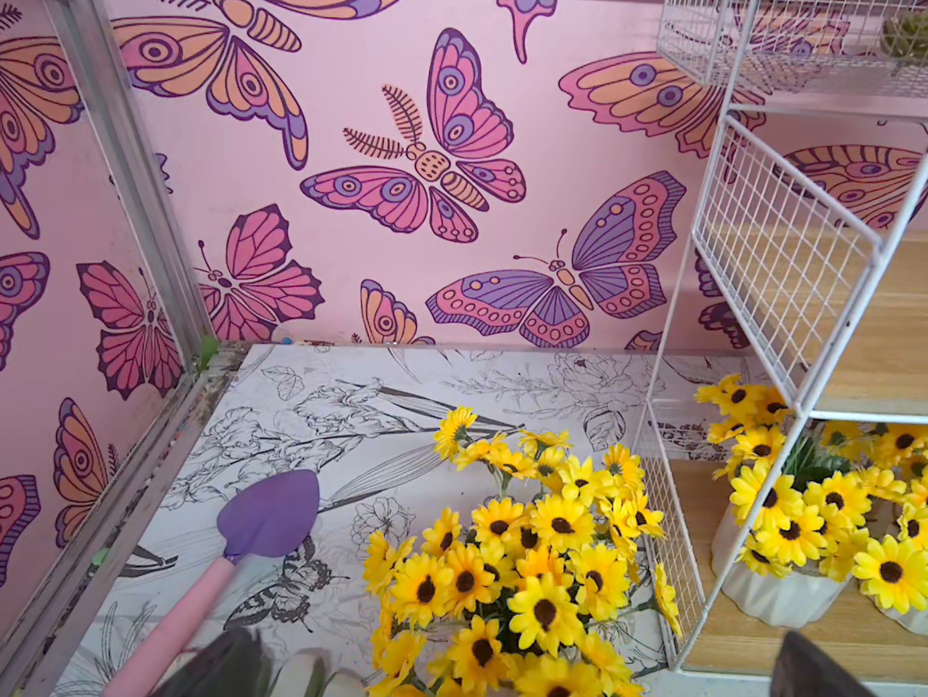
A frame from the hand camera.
The straight-line distance between the gripper tips and the purple trowel is 42.5 centimetres.
For alignment with the white sunflower pot seen at column 787, row 601, the direction of travel is right.
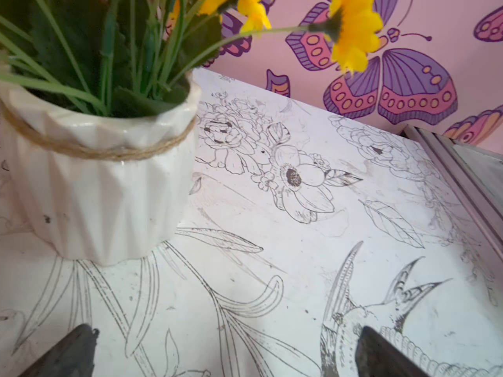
The straight-line distance between the gripper tips and the white ribbed sunflower pot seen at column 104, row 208 is 7.2 centimetres.
